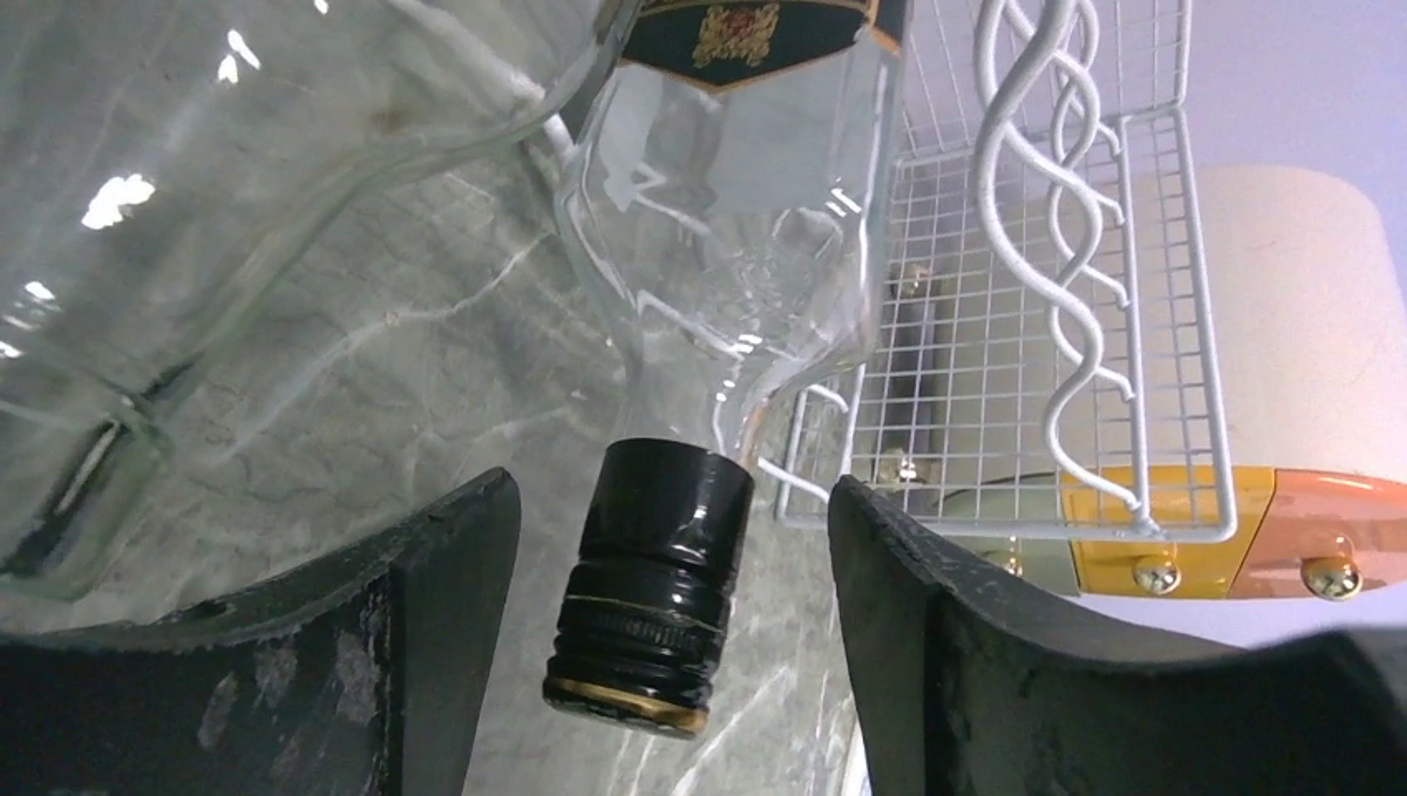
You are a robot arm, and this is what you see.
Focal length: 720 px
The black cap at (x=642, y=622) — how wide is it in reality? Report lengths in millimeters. 27 mm
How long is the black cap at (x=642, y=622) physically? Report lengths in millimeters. 46 mm
